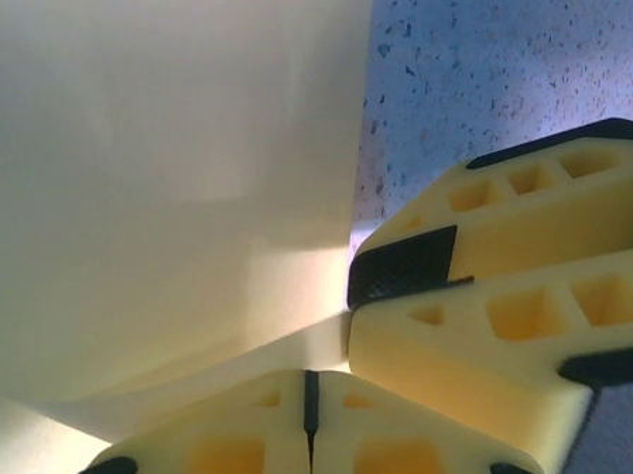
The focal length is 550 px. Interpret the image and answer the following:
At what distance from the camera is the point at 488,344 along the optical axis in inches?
3.21

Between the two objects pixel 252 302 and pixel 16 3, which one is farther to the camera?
pixel 252 302

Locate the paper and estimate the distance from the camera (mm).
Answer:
(108, 114), 88 mm

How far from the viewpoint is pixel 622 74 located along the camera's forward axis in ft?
0.80

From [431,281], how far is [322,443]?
5.3 centimetres

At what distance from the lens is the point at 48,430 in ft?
0.32

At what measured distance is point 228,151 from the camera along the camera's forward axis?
0.11m

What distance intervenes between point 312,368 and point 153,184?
0.229 ft

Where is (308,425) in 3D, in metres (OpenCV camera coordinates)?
(-0.001, 0.024, 0.073)

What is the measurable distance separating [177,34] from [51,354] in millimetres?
59

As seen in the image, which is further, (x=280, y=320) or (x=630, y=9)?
(x=630, y=9)

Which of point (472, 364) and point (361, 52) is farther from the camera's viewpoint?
point (361, 52)

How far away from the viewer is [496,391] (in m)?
0.08

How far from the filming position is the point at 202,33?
0.10m

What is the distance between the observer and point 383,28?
12.7 centimetres

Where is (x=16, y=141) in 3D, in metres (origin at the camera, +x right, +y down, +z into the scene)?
(-0.045, -0.014, 0.079)

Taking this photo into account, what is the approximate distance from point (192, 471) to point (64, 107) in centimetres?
5.6

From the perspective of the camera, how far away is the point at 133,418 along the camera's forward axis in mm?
109
